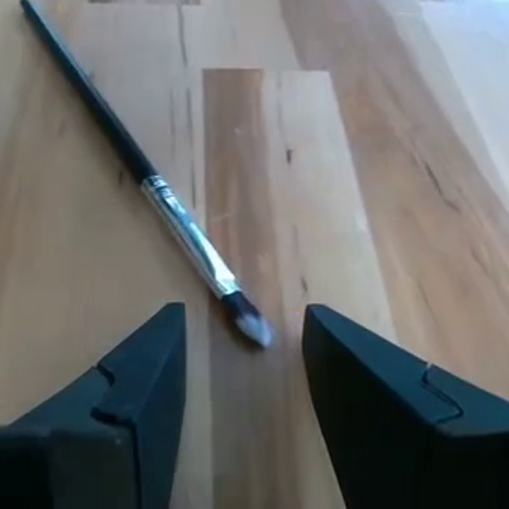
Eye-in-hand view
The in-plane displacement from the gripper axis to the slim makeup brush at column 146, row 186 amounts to 0.026 m left and 0.024 m up.
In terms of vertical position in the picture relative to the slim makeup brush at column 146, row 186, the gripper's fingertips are further down.
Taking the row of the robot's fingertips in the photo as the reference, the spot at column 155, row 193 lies above it.
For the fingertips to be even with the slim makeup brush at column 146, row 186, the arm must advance 0.027 m.
